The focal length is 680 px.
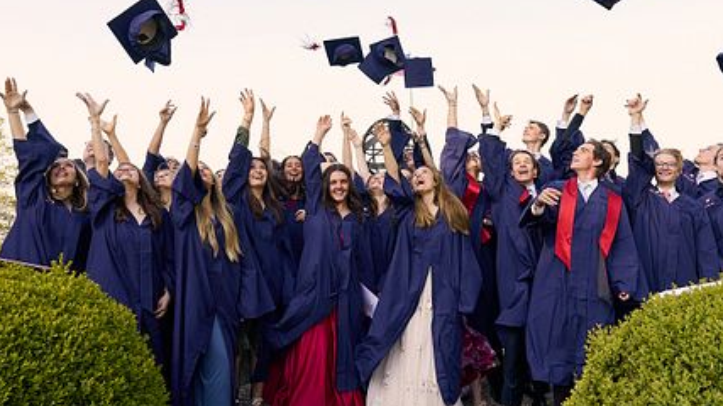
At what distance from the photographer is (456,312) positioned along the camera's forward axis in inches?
220

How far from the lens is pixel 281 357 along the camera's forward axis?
19.9 ft

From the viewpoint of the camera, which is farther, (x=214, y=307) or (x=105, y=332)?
(x=214, y=307)

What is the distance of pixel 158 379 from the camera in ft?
11.6

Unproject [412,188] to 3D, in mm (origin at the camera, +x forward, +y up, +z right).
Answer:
(5869, 129, 445)

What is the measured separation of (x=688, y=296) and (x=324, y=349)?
3216mm

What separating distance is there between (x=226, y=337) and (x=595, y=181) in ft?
10.4

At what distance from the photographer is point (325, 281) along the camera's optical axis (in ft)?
18.8

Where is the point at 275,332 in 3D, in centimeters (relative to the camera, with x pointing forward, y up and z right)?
(586, -109, -72)

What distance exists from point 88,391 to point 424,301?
3.19 meters

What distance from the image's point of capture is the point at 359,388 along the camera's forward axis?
229 inches

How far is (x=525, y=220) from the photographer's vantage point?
5.61 meters

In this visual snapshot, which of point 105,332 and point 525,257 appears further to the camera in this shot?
point 525,257

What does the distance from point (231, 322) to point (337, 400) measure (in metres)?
1.15

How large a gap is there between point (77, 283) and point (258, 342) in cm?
278

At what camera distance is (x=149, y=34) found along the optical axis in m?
5.50

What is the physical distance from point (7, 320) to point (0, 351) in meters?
0.16

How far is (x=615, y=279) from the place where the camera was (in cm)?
527

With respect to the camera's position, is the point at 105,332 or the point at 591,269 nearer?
the point at 105,332

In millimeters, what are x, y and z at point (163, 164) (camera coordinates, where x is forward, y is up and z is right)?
(5648, 318, -1614)

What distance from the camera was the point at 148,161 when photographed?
18.3 feet
